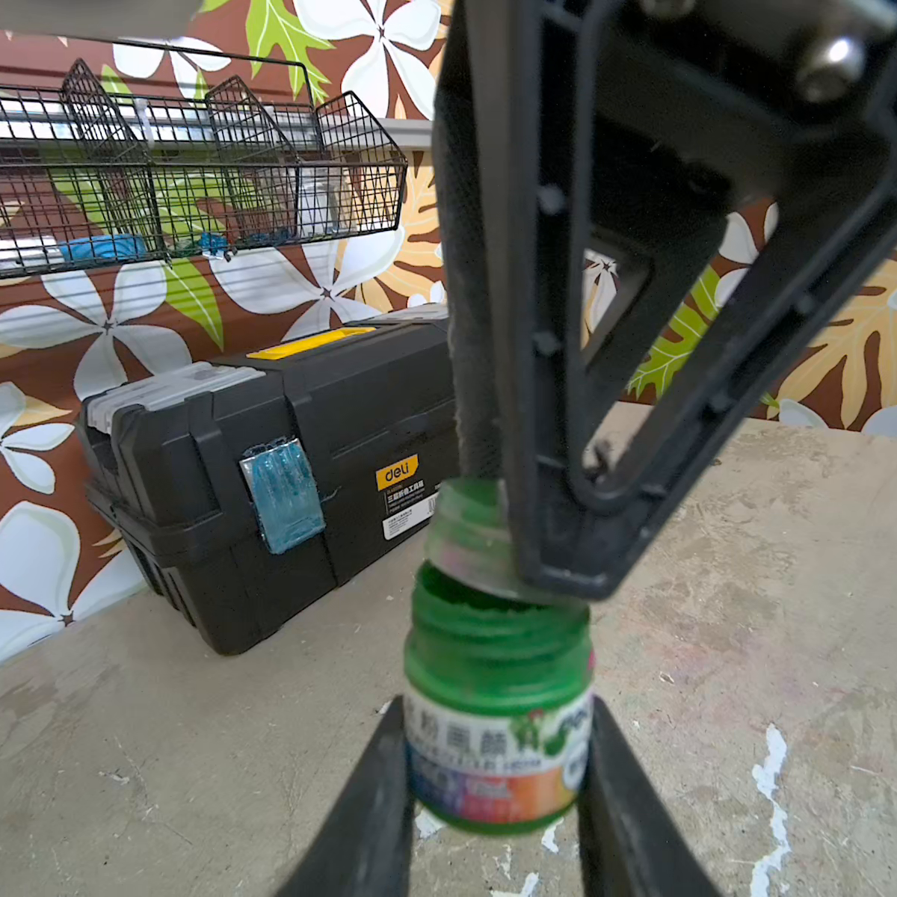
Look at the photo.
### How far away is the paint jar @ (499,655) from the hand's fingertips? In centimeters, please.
3.3 cm, roughly.

